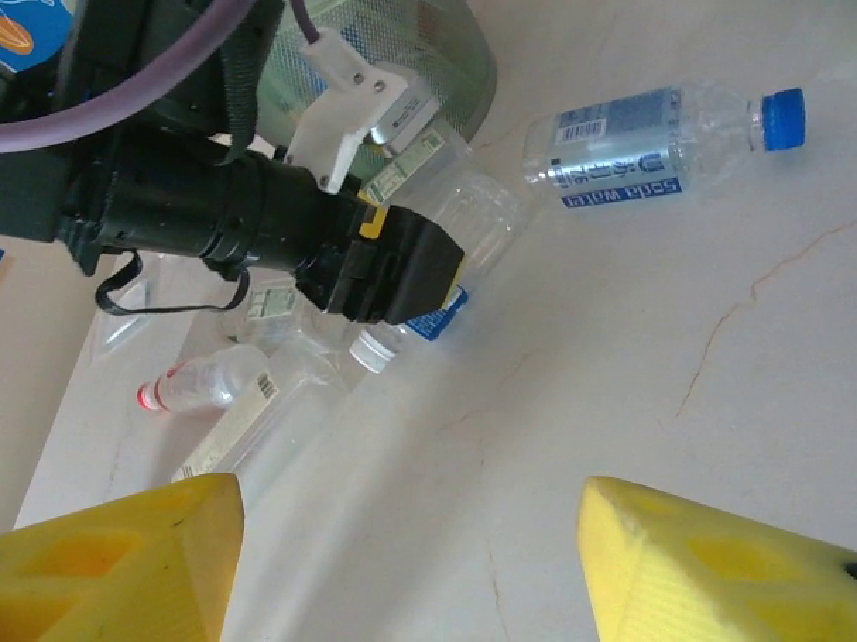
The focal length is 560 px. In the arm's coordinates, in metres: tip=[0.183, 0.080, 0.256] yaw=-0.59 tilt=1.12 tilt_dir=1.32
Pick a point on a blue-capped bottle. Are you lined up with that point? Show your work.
Blue-capped bottle: at (660, 137)
Where the gripper would land if lowered vertically: (691, 592)
Gap right in the picture ≈ 0.049 m, ignoring height (the point only appears left of the landing spot because of the viewpoint)
Gap up in the picture ≈ 0.235 m
Picture right, in the arm's axes = (cos(yaw), sin(yaw)) = (cos(-0.59), sin(-0.59)) = (0.831, -0.556)
Picture up, in the arm's axes = (-sin(yaw), cos(yaw)) = (0.556, 0.831)
Move = gap right × picture right + gap up × picture up = 0.049 × (0.831, -0.556) + 0.235 × (0.556, 0.831) = (0.171, 0.168) m
Goal = tip + move = (0.183, 0.080) + (0.171, 0.168) = (0.354, 0.248) m
Length of the move = √(0.171² + 0.168²) = 0.240 m
Lined up (within 0.02 m)? 0.240 ≥ 0.02, so no
